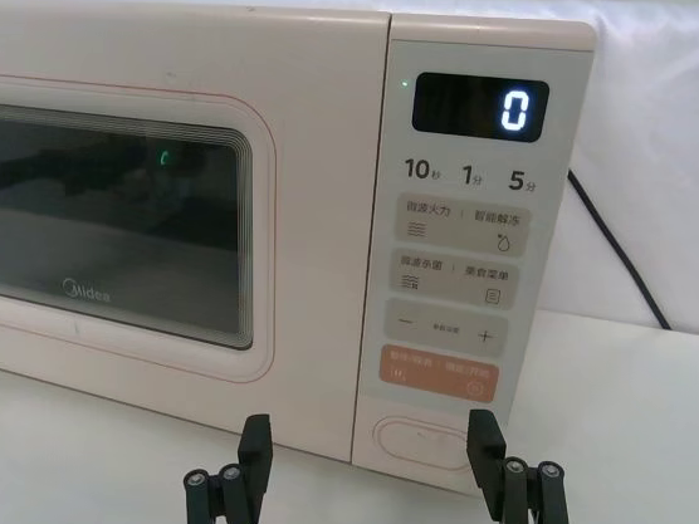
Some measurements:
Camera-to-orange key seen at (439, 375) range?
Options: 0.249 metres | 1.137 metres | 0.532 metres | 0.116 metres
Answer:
0.249 metres
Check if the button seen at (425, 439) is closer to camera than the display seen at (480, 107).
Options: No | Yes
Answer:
No
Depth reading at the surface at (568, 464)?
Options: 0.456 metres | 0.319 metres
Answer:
0.319 metres
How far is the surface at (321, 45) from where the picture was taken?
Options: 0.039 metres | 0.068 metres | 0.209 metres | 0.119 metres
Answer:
0.209 metres
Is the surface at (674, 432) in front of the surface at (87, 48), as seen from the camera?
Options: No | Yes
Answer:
No
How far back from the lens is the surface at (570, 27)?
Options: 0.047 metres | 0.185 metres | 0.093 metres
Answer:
0.185 metres
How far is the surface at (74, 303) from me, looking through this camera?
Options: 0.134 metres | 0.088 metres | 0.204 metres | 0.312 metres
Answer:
0.312 metres
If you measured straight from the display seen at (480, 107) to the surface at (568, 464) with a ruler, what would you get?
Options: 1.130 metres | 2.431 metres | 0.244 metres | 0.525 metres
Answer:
0.244 metres
